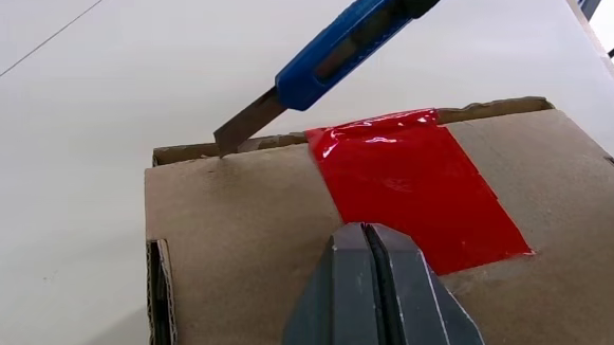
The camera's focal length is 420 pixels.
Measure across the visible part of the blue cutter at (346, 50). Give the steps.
Actual size ≈ 1.3 cm
Opposite edges: (326, 28), (359, 64)
Apparent size = √((359 − 326)² + (64 − 28)²) = 49 px
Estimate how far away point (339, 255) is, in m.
0.07
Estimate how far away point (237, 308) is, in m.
0.10
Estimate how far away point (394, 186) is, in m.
0.13
